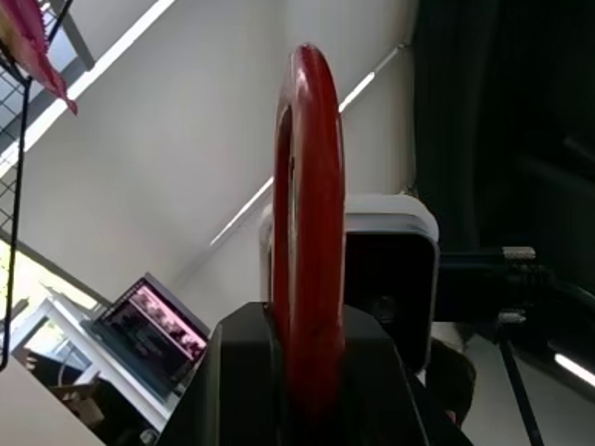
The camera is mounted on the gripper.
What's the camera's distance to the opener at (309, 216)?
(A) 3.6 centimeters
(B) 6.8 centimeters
B
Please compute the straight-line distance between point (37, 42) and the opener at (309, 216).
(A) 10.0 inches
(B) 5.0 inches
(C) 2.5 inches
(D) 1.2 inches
A
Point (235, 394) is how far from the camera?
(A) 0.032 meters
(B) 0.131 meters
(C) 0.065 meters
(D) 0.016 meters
C
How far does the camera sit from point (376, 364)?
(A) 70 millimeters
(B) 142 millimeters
A
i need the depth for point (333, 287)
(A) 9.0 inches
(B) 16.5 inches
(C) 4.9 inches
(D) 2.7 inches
D
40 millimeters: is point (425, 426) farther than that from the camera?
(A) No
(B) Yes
B
